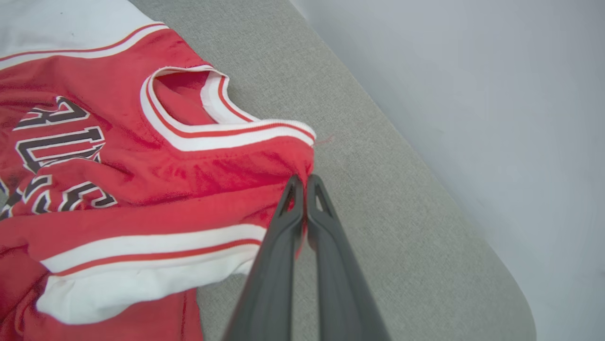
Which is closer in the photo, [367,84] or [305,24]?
[305,24]

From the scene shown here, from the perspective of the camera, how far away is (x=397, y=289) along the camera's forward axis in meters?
0.249

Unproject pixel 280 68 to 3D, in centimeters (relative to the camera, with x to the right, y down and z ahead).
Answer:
(-2.4, -11.9, 27.2)

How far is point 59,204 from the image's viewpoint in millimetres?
151

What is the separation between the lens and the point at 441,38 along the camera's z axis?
0.333 metres

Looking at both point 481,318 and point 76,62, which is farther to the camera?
point 481,318

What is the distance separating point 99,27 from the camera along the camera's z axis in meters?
0.212

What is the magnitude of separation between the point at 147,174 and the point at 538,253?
648 millimetres

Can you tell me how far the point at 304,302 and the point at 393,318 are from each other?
0.103 metres

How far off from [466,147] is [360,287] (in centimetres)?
45.7

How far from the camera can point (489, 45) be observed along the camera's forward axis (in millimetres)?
294

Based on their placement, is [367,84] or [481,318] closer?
[481,318]

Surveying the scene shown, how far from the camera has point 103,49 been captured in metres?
0.206

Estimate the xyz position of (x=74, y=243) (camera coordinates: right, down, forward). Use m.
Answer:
(-0.135, 0.044, 0.130)

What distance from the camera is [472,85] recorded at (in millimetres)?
340

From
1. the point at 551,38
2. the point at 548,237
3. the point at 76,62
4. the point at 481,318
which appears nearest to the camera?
the point at 76,62

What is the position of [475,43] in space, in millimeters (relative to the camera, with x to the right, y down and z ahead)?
(239, -172, 305)

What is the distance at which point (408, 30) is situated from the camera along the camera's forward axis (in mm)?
360

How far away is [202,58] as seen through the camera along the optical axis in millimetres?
242

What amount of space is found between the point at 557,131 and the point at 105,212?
506 mm

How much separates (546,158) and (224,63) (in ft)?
1.518

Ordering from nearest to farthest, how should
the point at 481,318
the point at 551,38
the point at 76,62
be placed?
the point at 76,62
the point at 551,38
the point at 481,318

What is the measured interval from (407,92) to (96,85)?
0.453 m
